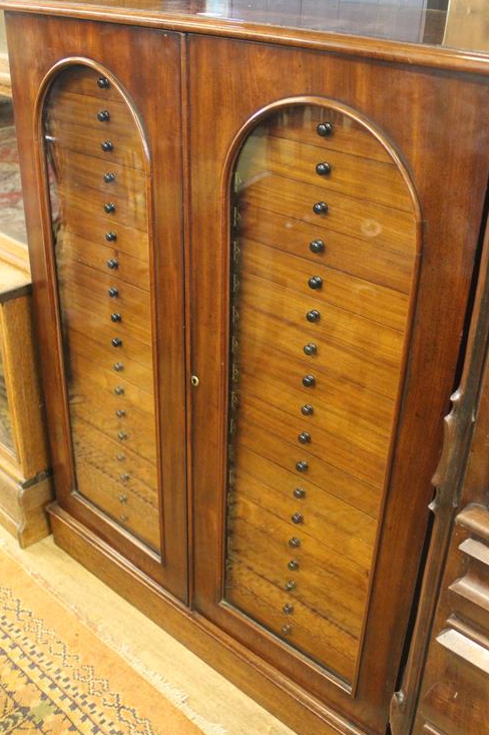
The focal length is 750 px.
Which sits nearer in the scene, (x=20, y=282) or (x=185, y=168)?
(x=185, y=168)

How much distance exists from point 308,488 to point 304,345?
0.95 ft

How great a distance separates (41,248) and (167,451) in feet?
1.84

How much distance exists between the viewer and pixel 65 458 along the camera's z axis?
1996mm

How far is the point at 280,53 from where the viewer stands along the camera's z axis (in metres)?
1.12

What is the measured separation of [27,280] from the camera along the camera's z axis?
1.86m

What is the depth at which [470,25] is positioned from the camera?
1.12m

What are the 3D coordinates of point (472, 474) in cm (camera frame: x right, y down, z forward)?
(33, 15, 108)

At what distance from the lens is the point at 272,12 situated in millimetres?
1296

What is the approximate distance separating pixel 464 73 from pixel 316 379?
1.83 ft

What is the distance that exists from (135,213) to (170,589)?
914 millimetres

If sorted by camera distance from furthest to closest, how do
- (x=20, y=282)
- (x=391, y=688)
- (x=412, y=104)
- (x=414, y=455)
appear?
(x=20, y=282), (x=391, y=688), (x=414, y=455), (x=412, y=104)

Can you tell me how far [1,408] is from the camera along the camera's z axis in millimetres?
2082

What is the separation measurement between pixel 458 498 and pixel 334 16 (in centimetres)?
82

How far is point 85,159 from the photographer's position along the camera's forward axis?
1.56 m

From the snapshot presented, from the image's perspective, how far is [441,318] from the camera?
109 centimetres

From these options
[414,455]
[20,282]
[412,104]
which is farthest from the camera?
[20,282]

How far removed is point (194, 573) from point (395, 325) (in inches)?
34.1

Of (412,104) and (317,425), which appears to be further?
(317,425)

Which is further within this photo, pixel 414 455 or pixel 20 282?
pixel 20 282

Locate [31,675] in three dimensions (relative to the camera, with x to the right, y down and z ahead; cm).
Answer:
(-50, 73, 176)

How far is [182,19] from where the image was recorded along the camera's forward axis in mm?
1217

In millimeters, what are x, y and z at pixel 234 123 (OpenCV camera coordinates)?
(-16, -402, 1226)
